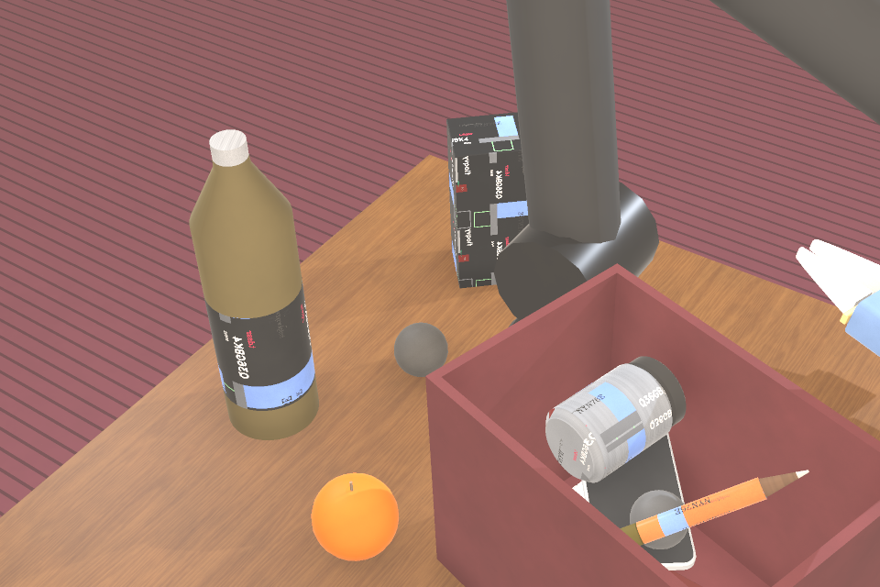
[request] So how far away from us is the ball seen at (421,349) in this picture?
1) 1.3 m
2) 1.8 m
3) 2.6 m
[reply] 1
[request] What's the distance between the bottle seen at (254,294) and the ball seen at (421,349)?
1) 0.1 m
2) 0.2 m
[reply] 2
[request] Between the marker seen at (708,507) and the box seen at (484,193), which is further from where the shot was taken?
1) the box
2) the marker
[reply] 1
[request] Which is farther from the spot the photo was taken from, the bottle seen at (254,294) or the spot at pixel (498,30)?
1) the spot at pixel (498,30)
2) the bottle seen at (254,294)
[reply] 1
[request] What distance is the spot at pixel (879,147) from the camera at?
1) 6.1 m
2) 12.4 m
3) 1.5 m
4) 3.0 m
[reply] 4
